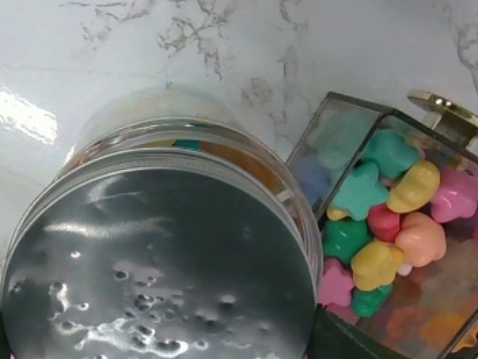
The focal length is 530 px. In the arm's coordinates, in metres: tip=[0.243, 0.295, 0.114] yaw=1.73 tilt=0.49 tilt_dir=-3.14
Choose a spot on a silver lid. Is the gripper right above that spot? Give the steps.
Silver lid: at (156, 290)
Spot straight below the gripper: (160, 328)
Gap right in the picture ≈ -0.001 m
Gap up in the picture ≈ 0.018 m
Picture right, in the arm's axes = (cos(yaw), sin(yaw)) = (cos(1.73), sin(1.73)) = (-0.159, 0.987)
Picture up, in the arm's axes = (-sin(yaw), cos(yaw)) = (-0.987, -0.159)
Move = gap right × picture right + gap up × picture up = -0.001 × (-0.159, 0.987) + 0.018 × (-0.987, -0.159) = (-0.018, -0.004) m
Goal = tip + move = (0.243, 0.295) + (-0.018, -0.004) = (0.225, 0.291) m
Length of the move = √((-0.018)² + (-0.004)²) = 0.018 m
Lined up (within 0.02 m)? 0.018 < 0.02, so yes
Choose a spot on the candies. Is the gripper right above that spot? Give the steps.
Candies: at (383, 218)
Spot straight below the gripper: (160, 328)
Gap right in the picture ≈ 0.102 m
Gap up in the picture ≈ 0.004 m
Picture right, in the arm's axes = (cos(yaw), sin(yaw)) = (cos(1.73), sin(1.73)) = (-0.159, 0.987)
Picture up, in the arm's axes = (-sin(yaw), cos(yaw)) = (-0.987, -0.159)
Move = gap right × picture right + gap up × picture up = 0.102 × (-0.159, 0.987) + 0.004 × (-0.987, -0.159) = (-0.020, 0.100) m
Goal = tip + move = (0.243, 0.295) + (-0.020, 0.100) = (0.223, 0.395) m
Length of the move = √((-0.020)² + 0.100²) = 0.102 m
Lined up (within 0.02 m)? 0.102 ≥ 0.02, so no
